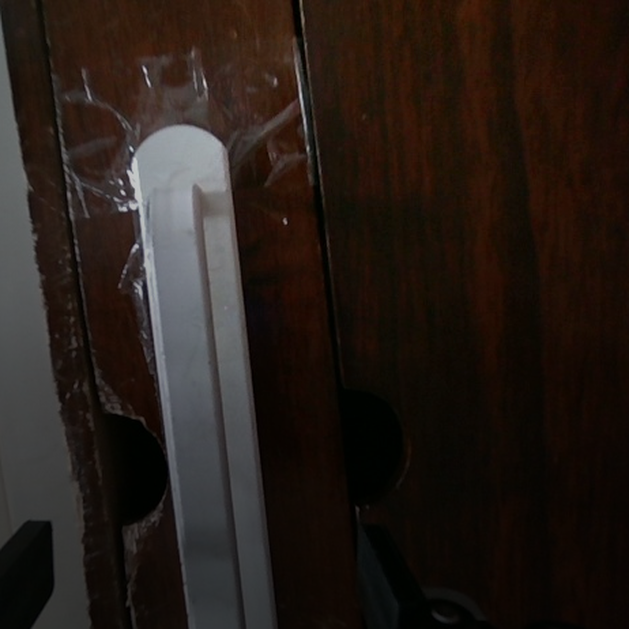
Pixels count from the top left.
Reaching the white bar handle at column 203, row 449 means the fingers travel 0.1 cm to the right, 1.5 cm up and 0.6 cm forward.
